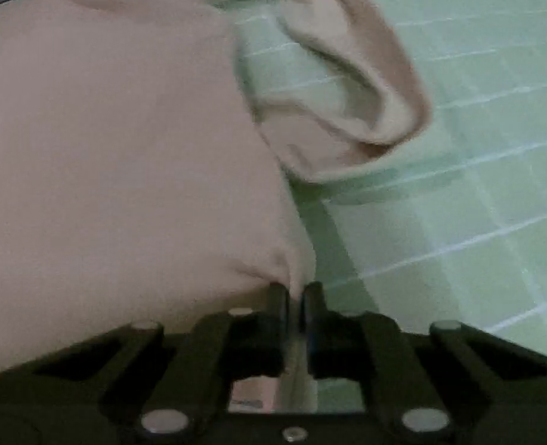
| the surface at (x=546, y=379) depth from viewpoint | 2.4 inches |
| more remote of the surface at (x=501, y=41) and the surface at (x=328, y=200) | The surface at (x=501, y=41) |
| distance from camera to the surface at (x=426, y=132) | 9.2 inches |
| distance from camera to the surface at (x=513, y=214) | 8.7 inches |
| sensor-to-surface at (x=420, y=47) distance | 11.8 inches |
| distance the surface at (x=546, y=379) to the surface at (x=513, y=214) | 7.3 inches |
| the surface at (x=270, y=59) depth estimate | 11.7 inches |
